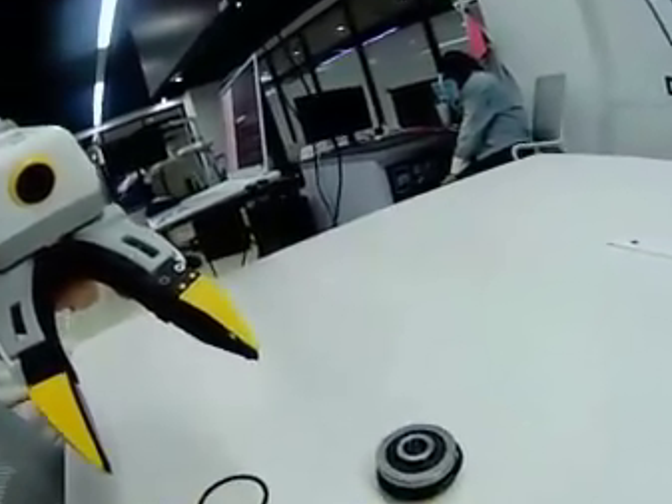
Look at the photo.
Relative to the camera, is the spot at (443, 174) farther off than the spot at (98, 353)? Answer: Yes
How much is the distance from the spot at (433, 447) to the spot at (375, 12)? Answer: 4.27 metres
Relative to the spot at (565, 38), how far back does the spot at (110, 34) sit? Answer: 1.09 metres
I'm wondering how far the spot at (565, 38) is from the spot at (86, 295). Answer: 2.48 metres
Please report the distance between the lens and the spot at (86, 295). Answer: 0.24 metres
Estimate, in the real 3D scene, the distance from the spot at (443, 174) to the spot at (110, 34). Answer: 2.96 metres
